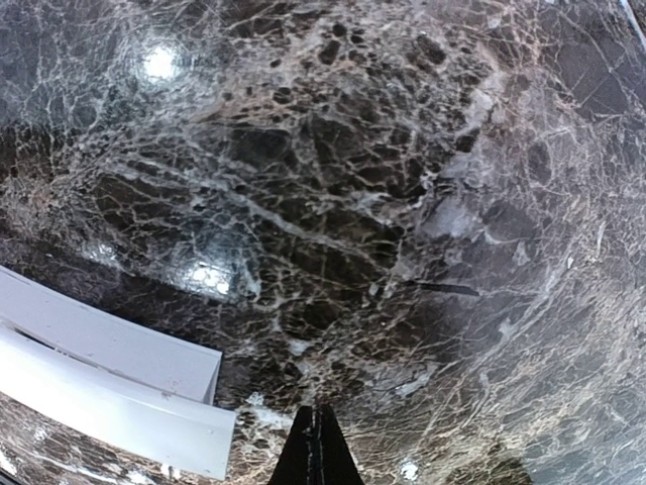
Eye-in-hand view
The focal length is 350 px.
Measured from the camera, is the point at <143, 173> farther than the point at <571, 449>?
Answer:
no
For this photo, is the point at <364, 423> or the point at <63, 214> closer to the camera?
Answer:
the point at <63, 214>
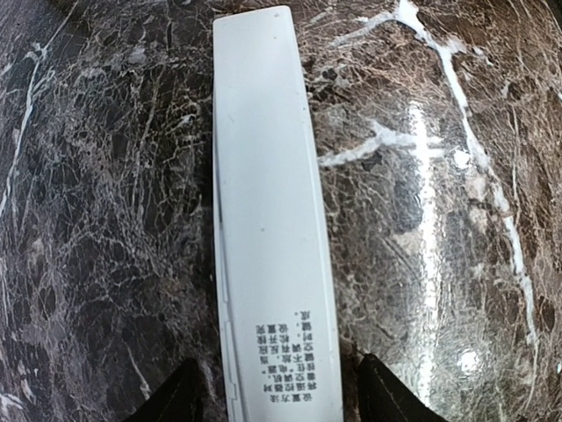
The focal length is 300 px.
Measured from the camera, is the point at <73, 282> farther than the point at <518, 297>?
Answer:
yes
For this photo, is the point at <257, 246> or the point at <325, 165> closer to the camera?
Answer:
the point at <257, 246>
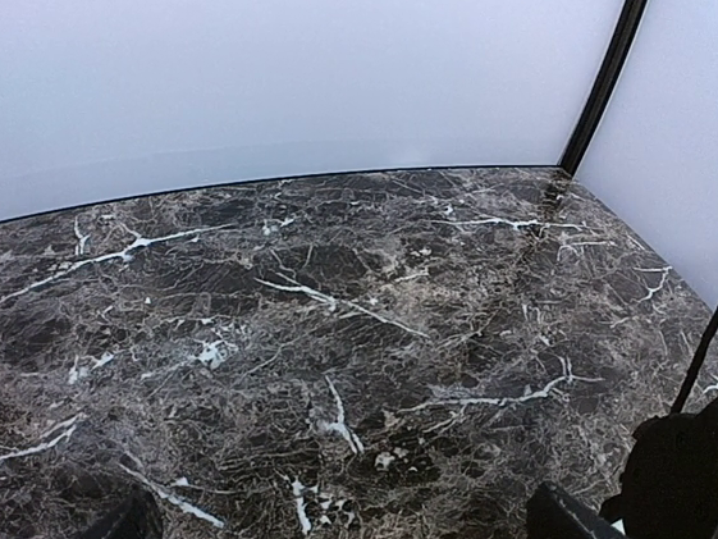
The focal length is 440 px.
Measured from the camera, is the point at <374, 522> farther than the point at <396, 282>?
Answer:
no
For this photo, is the point at <533, 250> or the point at <83, 126> closer to the camera?
Answer:
the point at <83, 126>
